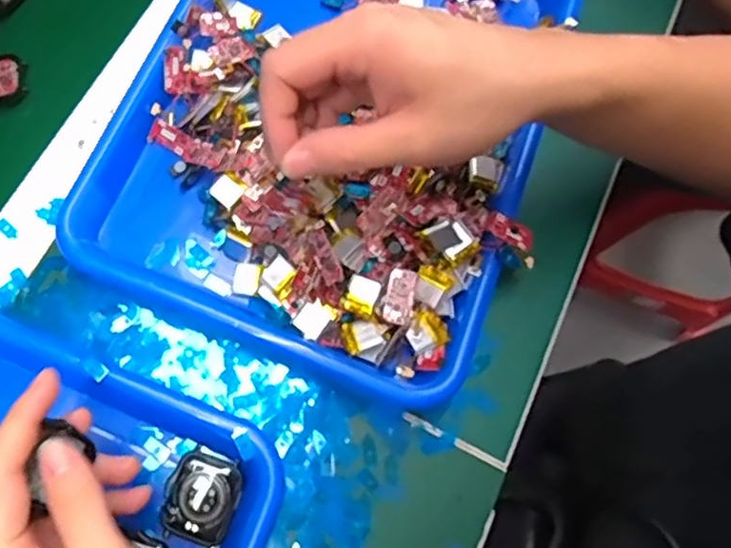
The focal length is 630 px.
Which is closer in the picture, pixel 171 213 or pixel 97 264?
pixel 97 264

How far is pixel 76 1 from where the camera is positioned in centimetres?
48.1

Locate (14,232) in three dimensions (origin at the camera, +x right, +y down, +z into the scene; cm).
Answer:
(-22.1, -2.6, 35.9)

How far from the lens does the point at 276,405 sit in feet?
1.182

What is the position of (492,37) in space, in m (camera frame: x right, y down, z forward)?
(0.050, -0.098, 0.268)

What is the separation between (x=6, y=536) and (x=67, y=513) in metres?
0.023

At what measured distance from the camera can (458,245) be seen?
0.368 metres

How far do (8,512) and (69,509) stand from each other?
0.023 meters

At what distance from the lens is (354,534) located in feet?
1.140

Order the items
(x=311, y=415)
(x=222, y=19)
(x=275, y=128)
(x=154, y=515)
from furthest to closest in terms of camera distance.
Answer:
(x=222, y=19) > (x=311, y=415) > (x=154, y=515) > (x=275, y=128)

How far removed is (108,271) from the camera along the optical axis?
13.37 inches

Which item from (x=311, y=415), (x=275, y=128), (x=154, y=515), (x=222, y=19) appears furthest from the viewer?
(x=222, y=19)

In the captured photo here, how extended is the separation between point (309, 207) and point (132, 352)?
0.135 m

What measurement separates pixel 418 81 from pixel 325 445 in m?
0.207

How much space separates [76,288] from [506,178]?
27.2cm

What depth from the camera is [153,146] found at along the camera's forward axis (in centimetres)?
39.0

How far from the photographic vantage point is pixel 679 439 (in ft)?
1.228

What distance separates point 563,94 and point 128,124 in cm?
25.2

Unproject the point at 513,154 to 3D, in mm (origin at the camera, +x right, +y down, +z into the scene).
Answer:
(86, -74, 403)

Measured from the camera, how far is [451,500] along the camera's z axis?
36.3 cm

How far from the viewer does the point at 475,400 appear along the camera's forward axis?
15.01 inches

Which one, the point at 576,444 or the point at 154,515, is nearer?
the point at 154,515

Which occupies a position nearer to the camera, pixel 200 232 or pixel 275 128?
pixel 275 128
